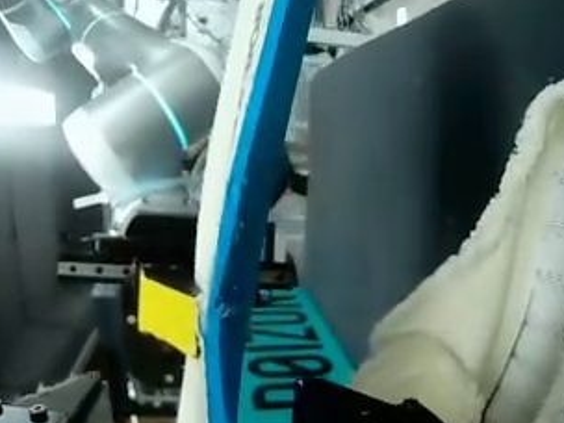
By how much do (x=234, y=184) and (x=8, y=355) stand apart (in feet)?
13.736

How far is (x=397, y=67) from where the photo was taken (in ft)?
1.155

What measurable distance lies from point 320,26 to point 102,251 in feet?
9.736

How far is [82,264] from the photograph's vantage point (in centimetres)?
19.0

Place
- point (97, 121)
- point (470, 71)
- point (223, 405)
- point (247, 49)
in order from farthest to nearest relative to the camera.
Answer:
point (97, 121) → point (470, 71) → point (247, 49) → point (223, 405)

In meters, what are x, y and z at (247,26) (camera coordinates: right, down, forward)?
(-0.009, -0.060, 0.118)

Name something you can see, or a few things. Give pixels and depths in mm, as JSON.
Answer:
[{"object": "insole", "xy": [245, 119], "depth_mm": 76}]

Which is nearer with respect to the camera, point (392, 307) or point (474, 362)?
point (474, 362)

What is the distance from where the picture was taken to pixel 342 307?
0.509 metres

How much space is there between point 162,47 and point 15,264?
3.765 metres

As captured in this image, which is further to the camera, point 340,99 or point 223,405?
point 340,99

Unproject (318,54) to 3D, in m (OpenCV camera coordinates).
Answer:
(0.144, -0.544, 1.296)

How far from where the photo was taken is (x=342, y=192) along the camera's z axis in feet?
1.734

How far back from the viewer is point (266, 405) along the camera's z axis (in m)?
0.366

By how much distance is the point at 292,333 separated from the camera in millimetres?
528

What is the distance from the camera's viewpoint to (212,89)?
362mm

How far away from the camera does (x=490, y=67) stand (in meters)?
0.219

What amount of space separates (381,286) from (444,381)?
0.796 ft
